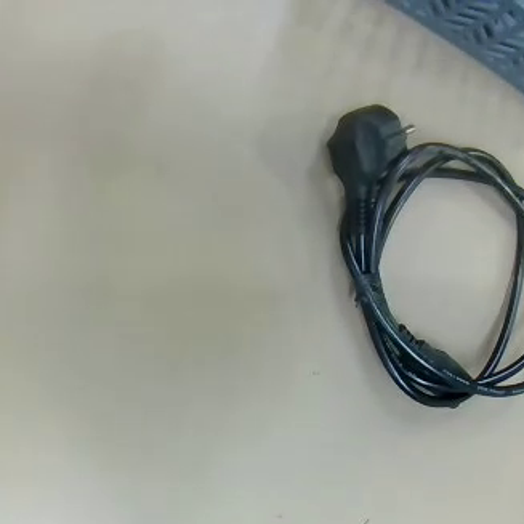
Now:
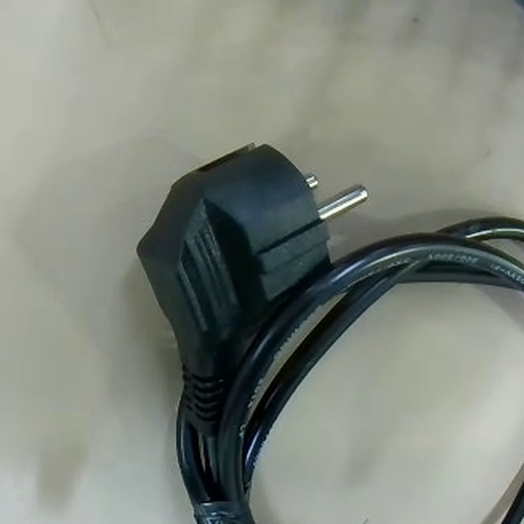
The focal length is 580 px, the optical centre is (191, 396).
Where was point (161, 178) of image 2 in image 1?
[321, 125]
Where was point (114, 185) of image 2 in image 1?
[301, 126]
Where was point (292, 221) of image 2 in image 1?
[394, 129]
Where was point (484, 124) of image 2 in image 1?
[455, 107]
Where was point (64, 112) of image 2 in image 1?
[276, 91]
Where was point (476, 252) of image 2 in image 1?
[463, 157]
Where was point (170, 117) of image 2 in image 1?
[323, 98]
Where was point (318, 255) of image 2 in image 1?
[403, 147]
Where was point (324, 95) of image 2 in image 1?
[385, 93]
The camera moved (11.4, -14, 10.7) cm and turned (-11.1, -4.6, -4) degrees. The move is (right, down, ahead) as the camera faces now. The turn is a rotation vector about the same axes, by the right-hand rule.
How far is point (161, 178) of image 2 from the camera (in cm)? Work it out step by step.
Same point in image 1: (321, 125)
Lens distortion: too large to triangulate
Depth: about 14.4 cm
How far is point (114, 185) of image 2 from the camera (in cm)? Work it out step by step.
Same point in image 1: (301, 126)
Lens distortion: too large to triangulate
Depth: about 14.4 cm
